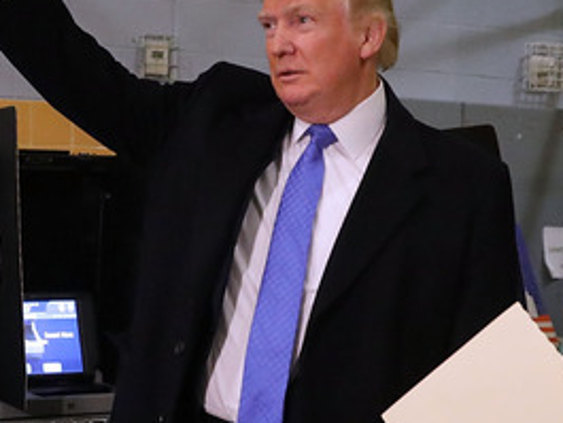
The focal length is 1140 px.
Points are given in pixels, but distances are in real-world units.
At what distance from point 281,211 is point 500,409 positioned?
1.56ft

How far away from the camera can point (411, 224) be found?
1843 millimetres

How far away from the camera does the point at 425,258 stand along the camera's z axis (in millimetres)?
1847

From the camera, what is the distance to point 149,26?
387 centimetres

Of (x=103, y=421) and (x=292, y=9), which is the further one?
(x=103, y=421)

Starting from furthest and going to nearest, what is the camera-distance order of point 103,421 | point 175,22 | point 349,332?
point 175,22
point 103,421
point 349,332

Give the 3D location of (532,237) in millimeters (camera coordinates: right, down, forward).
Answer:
(967, 106, 4723)

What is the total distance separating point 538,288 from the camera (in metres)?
4.39

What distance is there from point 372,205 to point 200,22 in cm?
229

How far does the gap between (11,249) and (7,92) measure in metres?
1.15

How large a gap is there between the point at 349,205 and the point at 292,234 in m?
0.10

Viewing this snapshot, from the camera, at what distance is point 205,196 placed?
188 centimetres

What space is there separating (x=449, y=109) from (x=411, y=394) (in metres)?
3.01

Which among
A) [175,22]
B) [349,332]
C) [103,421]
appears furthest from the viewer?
[175,22]

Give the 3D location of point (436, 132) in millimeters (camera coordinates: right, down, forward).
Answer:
(254, -130, 1998)

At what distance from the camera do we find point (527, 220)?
4.73 metres

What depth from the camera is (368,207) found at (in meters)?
1.82

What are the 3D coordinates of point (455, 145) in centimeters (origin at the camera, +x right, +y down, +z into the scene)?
(28, -11, 196)

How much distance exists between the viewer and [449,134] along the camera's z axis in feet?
6.64

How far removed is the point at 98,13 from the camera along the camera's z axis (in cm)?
376

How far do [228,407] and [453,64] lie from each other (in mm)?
3041

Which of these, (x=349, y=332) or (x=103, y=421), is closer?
(x=349, y=332)
